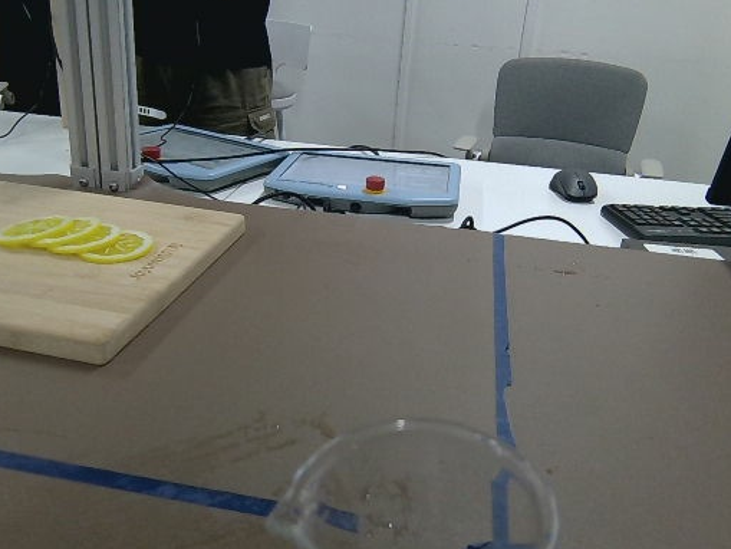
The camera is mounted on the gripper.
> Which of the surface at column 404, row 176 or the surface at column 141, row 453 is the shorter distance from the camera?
It looks like the surface at column 141, row 453 is nearer.
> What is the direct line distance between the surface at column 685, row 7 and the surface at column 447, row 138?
Somewhere around 91.2cm.
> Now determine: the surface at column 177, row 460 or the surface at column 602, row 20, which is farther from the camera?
Probably the surface at column 602, row 20.
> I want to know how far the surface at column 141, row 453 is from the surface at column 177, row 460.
I get 1.9cm.
